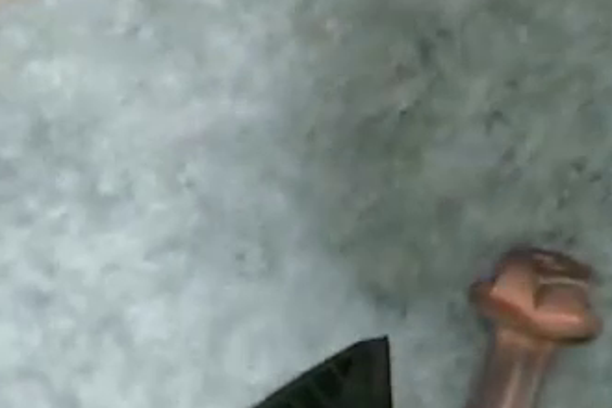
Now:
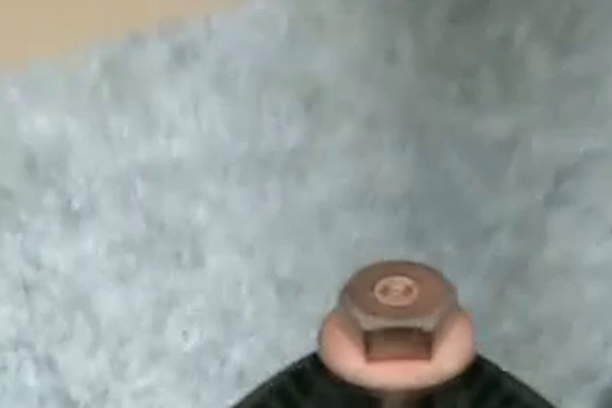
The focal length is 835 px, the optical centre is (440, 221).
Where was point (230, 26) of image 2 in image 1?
out of view
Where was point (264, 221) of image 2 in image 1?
[361, 211]
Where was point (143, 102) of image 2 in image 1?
[196, 43]
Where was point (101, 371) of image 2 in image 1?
out of view
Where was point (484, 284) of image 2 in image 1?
out of view
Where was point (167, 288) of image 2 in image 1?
[229, 302]
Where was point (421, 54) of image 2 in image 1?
out of view
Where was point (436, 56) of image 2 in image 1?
out of view
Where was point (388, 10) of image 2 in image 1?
out of view
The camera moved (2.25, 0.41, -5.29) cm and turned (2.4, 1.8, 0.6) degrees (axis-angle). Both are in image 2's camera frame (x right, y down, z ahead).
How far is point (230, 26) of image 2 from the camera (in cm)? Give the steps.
Match in image 1: out of view, so can't triangulate
Estimated depth ≈ 18.0 cm
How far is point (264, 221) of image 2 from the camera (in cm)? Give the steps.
Match in image 1: (361, 211)
Lens distortion: small
Corrected for the turn = (361, 211) rotated by (-2.4, -1.8, -0.6) degrees = (334, 247)
Parallax in x = 334 - 264 = 70 px
Pixels from centre = 334 - 440 = -106 px
Depth = (focal length · move right - pixels from centre · move ahead) / parallax = (835 · 2.25 - (-106) · (-5.29)) / 70 = (1878.75 - 560.74) / 70 = 1318.01 / 70 = 18.8 cm
